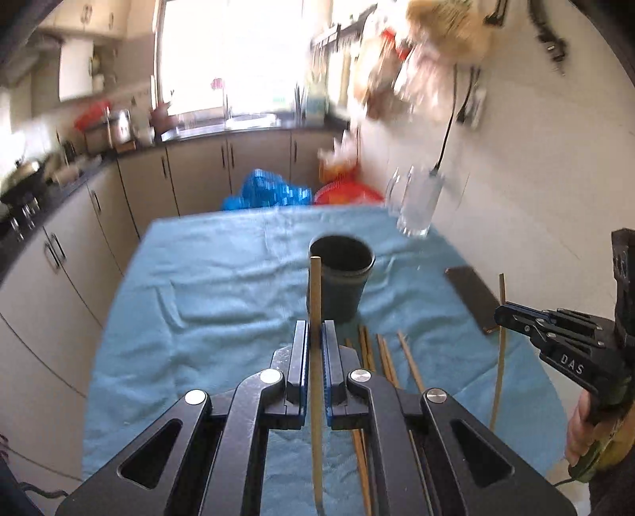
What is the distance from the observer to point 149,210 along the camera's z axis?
4.210 ft

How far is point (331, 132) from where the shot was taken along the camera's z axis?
4.219ft

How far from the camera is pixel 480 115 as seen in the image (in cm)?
44.9

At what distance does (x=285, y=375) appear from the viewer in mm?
82

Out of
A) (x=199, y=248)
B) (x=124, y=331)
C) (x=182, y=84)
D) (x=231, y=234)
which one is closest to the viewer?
(x=124, y=331)

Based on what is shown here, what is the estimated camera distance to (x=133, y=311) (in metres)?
0.304

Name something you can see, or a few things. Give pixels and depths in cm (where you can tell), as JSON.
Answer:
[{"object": "white wall", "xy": [535, 178]}, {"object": "red basket", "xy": [345, 194], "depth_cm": 98.9}, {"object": "bright window", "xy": [233, 52]}, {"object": "dark cup", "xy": [340, 283], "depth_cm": 27.8}, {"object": "blue tablecloth", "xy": [206, 286], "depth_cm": 36.6}]

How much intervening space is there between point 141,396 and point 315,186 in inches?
57.46

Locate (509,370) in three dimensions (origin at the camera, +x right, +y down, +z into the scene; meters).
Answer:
(0.304, 0.165, 0.265)

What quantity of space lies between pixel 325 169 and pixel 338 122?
488 millimetres

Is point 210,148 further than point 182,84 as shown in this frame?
No

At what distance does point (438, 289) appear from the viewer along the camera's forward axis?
15.80 inches

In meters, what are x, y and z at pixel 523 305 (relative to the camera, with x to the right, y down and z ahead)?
(0.504, 0.098, 0.427)

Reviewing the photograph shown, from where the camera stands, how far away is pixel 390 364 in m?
0.282

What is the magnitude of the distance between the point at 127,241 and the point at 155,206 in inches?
11.67

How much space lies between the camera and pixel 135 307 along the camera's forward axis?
31.2 cm

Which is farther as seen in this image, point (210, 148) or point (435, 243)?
point (210, 148)

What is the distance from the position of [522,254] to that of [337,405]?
1.971 ft
